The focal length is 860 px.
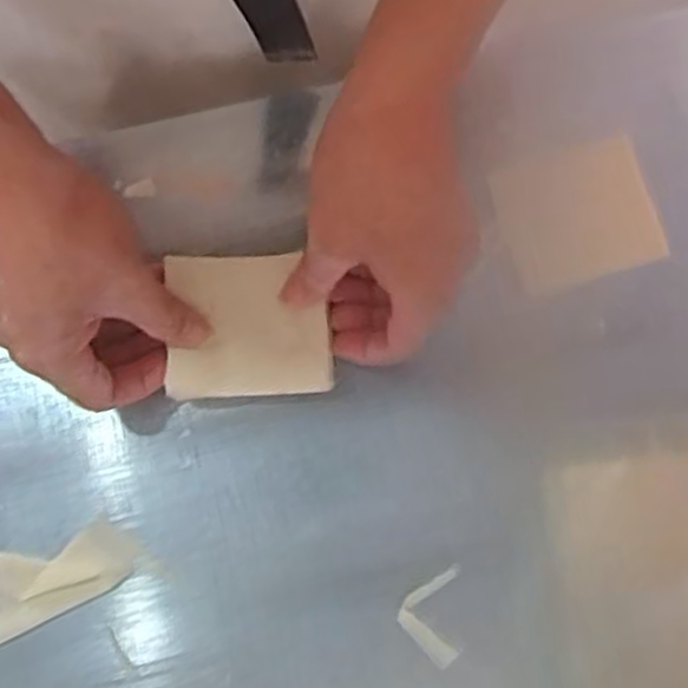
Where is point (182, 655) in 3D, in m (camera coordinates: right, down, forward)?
(-0.088, 0.169, 0.468)

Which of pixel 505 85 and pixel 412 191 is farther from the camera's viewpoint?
pixel 505 85

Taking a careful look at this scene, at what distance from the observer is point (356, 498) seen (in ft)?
1.598

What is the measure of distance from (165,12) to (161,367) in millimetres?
199

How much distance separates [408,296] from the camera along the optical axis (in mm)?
405

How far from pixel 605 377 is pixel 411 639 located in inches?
7.14

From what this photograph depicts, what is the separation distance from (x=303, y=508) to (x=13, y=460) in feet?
0.550

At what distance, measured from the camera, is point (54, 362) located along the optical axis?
1.341ft

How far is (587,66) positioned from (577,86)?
0.015 m

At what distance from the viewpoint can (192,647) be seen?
468mm

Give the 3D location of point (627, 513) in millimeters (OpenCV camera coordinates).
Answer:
(140, 84, 428)

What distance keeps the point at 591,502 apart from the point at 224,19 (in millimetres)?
334

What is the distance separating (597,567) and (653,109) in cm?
27.3

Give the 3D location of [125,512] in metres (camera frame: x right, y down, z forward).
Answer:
(-0.121, 0.093, 0.476)

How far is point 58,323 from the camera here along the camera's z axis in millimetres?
394

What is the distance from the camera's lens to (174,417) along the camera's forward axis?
0.486 m

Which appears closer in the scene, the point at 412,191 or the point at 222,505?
the point at 412,191

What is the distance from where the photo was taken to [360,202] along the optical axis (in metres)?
0.368

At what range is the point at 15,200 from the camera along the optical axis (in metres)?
0.367

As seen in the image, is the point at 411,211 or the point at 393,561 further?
the point at 393,561

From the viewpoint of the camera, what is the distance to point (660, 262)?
0.498 metres
